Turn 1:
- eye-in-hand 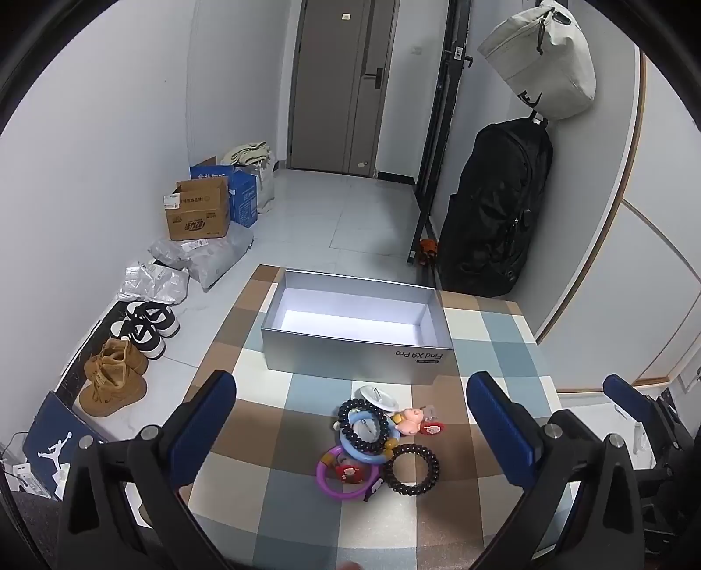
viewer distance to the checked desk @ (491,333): 35.3 cm
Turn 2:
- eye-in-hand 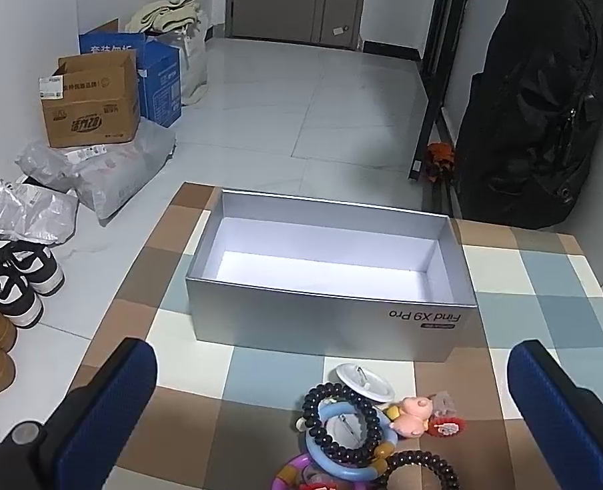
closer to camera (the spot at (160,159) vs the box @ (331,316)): The box @ (331,316)
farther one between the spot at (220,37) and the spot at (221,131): The spot at (220,37)
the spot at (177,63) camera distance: 132.3 cm
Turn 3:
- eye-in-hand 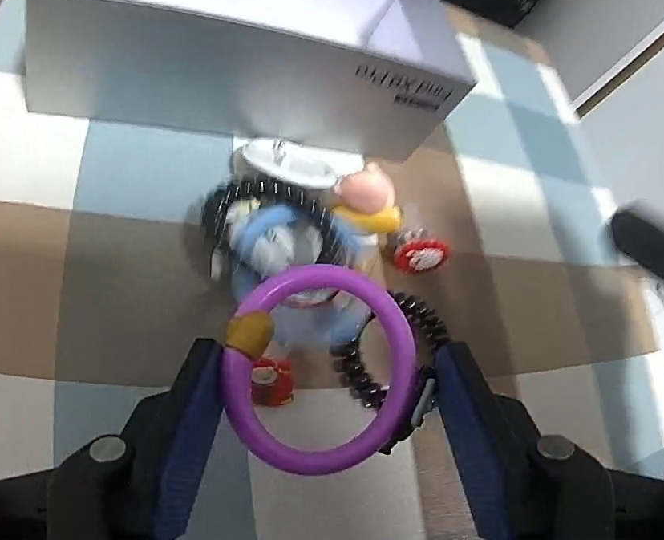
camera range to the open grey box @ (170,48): 15.5 cm
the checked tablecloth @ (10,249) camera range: 14.6 cm
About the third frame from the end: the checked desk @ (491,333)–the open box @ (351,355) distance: 22.8 cm
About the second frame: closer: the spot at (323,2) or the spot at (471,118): The spot at (471,118)
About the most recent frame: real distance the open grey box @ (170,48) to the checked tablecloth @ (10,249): 9.1 cm
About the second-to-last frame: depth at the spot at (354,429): 23.7 cm
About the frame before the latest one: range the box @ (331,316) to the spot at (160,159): 105.6 cm
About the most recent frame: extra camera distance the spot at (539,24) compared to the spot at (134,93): 35.1 cm
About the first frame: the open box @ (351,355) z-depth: 25.1 cm
